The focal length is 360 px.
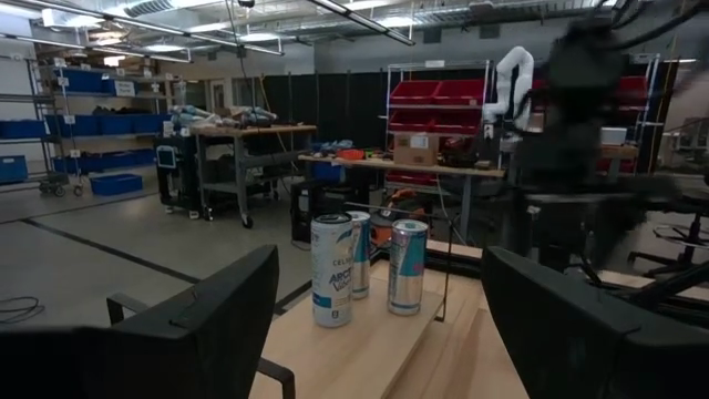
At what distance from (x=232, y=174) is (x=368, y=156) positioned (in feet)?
4.999

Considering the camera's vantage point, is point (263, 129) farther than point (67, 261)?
Yes

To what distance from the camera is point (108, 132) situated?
468.4cm

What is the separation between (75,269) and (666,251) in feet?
15.490

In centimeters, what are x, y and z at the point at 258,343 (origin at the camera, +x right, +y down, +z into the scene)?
(-2.3, 3.3, 8.5)

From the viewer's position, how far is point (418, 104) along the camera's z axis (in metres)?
3.996

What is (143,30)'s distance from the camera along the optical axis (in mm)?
5163

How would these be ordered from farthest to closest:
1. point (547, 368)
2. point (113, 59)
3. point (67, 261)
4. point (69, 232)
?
1. point (113, 59)
2. point (69, 232)
3. point (67, 261)
4. point (547, 368)

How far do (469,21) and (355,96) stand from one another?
6.666 feet

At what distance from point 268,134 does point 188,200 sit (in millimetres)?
1108

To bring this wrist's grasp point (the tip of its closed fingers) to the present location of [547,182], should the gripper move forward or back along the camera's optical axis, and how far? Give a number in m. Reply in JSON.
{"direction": "forward", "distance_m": 0.268}

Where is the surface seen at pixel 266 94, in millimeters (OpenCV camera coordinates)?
(-1253, -1500, 4965)

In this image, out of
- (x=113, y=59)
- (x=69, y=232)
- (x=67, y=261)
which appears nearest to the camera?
(x=67, y=261)

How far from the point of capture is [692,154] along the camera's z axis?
161.63 inches

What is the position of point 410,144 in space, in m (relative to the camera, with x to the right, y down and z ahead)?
(0.459, -0.500, 3.077)

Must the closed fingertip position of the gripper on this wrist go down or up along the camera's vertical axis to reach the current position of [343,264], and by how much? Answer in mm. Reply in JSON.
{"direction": "down", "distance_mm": 63}

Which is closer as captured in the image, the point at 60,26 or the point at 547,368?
the point at 547,368

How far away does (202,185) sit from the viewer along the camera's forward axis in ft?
12.165

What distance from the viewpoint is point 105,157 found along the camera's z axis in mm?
4858

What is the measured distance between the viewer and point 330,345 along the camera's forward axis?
468 millimetres

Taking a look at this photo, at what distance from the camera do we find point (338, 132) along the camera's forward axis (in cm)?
471.8

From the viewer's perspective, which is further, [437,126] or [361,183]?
[437,126]

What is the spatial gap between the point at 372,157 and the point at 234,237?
4.927 ft

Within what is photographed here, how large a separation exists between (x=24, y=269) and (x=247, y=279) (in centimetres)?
361.9

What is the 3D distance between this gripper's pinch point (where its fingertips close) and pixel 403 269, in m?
0.420

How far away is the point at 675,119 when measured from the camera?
417.5 centimetres

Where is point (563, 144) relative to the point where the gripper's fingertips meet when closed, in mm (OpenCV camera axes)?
(200, -78, 252)
